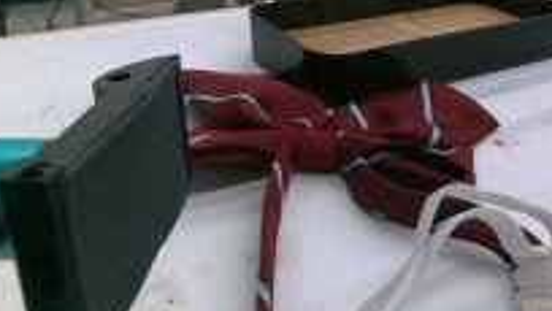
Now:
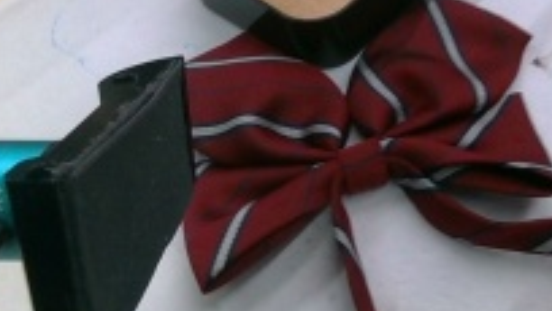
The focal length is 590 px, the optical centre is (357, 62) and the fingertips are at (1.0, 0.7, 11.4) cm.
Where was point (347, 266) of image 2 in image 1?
[267, 191]
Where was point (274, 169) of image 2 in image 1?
[249, 130]
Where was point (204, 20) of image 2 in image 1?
[246, 65]
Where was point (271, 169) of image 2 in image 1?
[247, 130]
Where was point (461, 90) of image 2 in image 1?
[420, 124]
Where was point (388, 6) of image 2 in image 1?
[388, 81]
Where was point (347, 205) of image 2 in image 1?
[295, 176]
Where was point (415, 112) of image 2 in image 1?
[376, 127]
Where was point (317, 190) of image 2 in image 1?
[274, 140]
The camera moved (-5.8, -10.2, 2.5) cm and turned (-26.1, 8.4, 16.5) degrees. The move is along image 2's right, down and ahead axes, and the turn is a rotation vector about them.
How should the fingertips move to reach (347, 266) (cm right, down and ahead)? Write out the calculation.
In image 1: (267, 191)
Lens distortion: small
Without the rotation = (267, 191) rotated by (26.1, -8.4, -16.5) degrees = (179, -45)
Parallax in y = -45 - 266 = -311 px
Pixels from centre = -45 - 62 = -107 px
Depth = (focal length × move down - pixels from centre × move ahead) / parallax = (590 × (-10.2) - (-107) × 2.5) / (-311) = (-6018 - (-267.5)) / (-311) = -5750.5 / (-311) = 18.5 cm
Right of the camera = (x - centre x) × depth / focal length = (347 - 357) × 18.5 / 590 = -0.3 cm
Down from the camera = (y - centre y) × depth / focal length = (266 - 62) × 18.5 / 590 = 6.4 cm
From the fingertips = (right, down, depth) - fingertips = (-0.3, 6.4, 18.5) - (1.0, 0.7, 11.4) = (-1.3, 5.7, 7.1) cm
Would the fingertips close on that exact spot? no
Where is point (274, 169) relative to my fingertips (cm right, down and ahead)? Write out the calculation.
In image 1: (249, 130)
Lens distortion: small
Without the rotation = (249, 130) rotated by (26.1, -8.4, -16.5) degrees = (135, -101)
Parallax in y = -101 - 169 = -270 px
Pixels from centre = -101 - 62 = -163 px
Depth = (focal length × move down - pixels from centre × move ahead) / parallax = (590 × (-10.2) - (-163) × 2.5) / (-270) = (-6018 - (-407.5)) / (-270) = -5610.5 / (-270) = 20.8 cm
Right of the camera = (x - centre x) × depth / focal length = (274 - 357) × 20.8 / 590 = -2.9 cm
Down from the camera = (y - centre y) × depth / focal length = (169 - 62) × 20.8 / 590 = 3.8 cm
From the fingertips = (right, down, depth) - fingertips = (-2.9, 3.8, 20.8) - (1.0, 0.7, 11.4) = (-3.9, 3.1, 9.4) cm
Would the fingertips close on that exact spot? no
